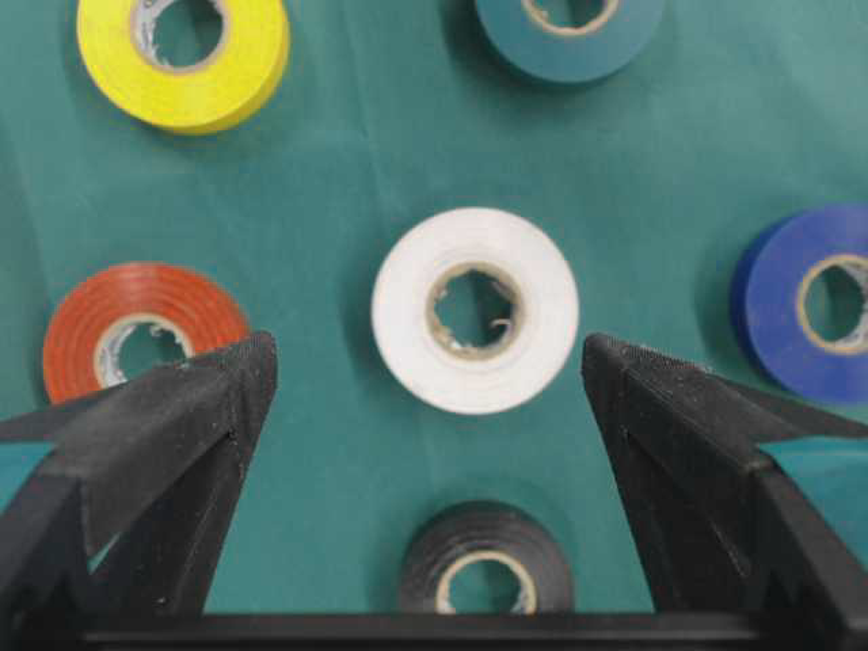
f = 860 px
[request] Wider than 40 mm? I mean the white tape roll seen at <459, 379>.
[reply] Yes.
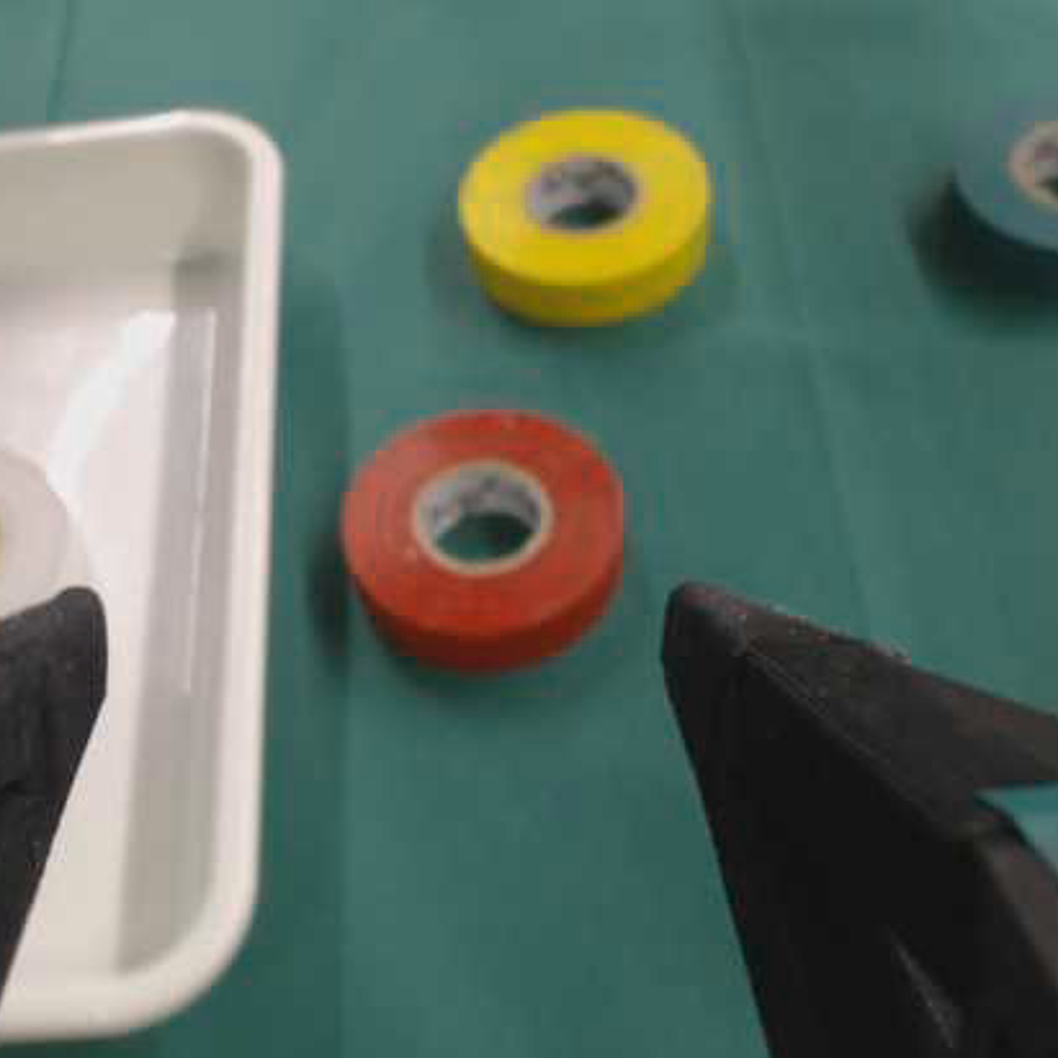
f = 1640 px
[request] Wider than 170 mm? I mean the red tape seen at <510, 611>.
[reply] No.
